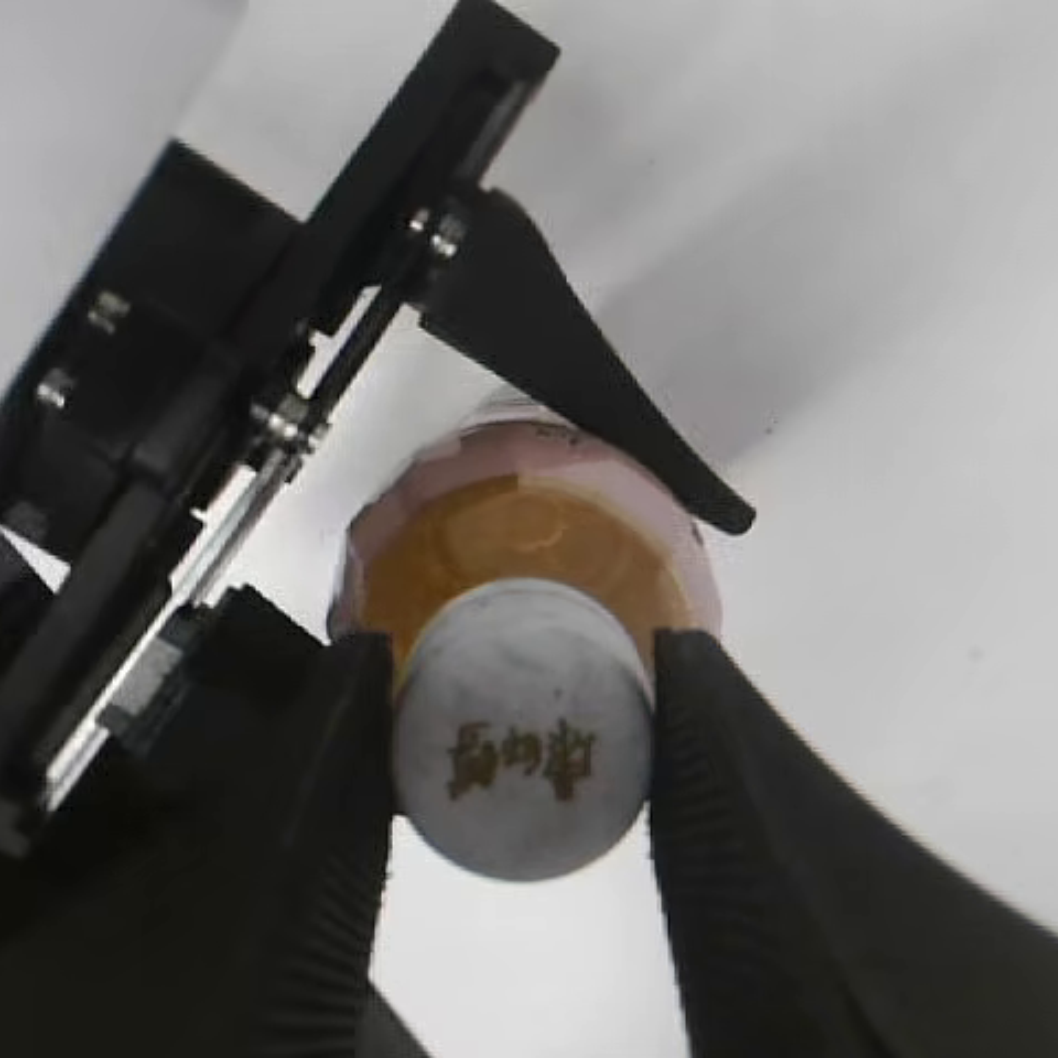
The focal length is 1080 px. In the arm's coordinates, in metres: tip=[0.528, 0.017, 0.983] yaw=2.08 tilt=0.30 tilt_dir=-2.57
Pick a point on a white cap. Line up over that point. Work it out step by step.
White cap: at (521, 750)
Where the gripper would land: (526, 716)
Gap right in the picture: about 0.000 m
Gap up in the picture: about -0.001 m
Picture right, in the arm's axes = (cos(yaw), sin(yaw)) = (cos(2.08), sin(2.08)) = (-0.487, 0.873)
Picture up, in the arm's axes = (-sin(yaw), cos(yaw)) = (-0.873, -0.487)
Move = gap right * picture right + gap up * picture up = 0.000 * (-0.487, 0.873) + (-0.001) * (-0.873, -0.487) = (0.001, 0.000) m
New position = tip + move = (0.528, 0.017) + (0.001, 0.000) = (0.529, 0.017) m
Distance to move = sqrt(0.001^2 + 0.000^2) = 0.001 m
Already lined up (within 0.02 m)? 0.001 < 0.02, so yes
